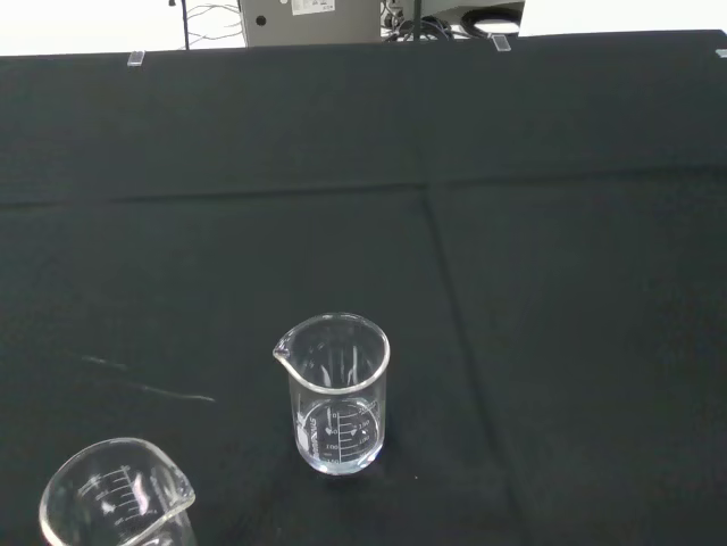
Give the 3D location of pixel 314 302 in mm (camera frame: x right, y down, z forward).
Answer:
(-46, 24, 604)

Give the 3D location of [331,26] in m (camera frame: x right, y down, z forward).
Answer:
(-0.117, -0.818, 2.304)

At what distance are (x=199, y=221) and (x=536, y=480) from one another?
39.7 cm

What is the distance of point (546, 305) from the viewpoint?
0.604 metres

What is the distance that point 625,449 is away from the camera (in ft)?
1.640

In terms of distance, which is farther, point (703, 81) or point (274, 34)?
point (274, 34)

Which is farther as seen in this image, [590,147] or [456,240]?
[590,147]

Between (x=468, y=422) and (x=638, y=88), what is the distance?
0.574 metres

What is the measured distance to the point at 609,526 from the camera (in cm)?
45.8

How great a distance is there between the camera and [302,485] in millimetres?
476

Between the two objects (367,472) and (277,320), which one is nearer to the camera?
(367,472)

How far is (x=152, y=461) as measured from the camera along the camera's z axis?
0.395m

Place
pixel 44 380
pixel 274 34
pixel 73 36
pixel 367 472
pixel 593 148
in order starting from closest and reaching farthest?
pixel 367 472, pixel 44 380, pixel 593 148, pixel 274 34, pixel 73 36

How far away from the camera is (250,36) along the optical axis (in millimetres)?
2252

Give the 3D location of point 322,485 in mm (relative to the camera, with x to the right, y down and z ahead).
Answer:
(-30, 144, 476)

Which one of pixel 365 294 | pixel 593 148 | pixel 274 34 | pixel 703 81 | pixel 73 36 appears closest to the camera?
pixel 365 294

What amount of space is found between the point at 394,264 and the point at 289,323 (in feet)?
0.389

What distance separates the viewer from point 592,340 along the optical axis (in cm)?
57.5

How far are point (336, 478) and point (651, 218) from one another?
41.9 centimetres

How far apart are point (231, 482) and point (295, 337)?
11.2 centimetres

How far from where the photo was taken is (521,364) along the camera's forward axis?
0.556 m

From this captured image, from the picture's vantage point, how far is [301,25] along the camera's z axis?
7.460 feet

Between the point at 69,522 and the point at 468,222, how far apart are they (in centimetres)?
44.5
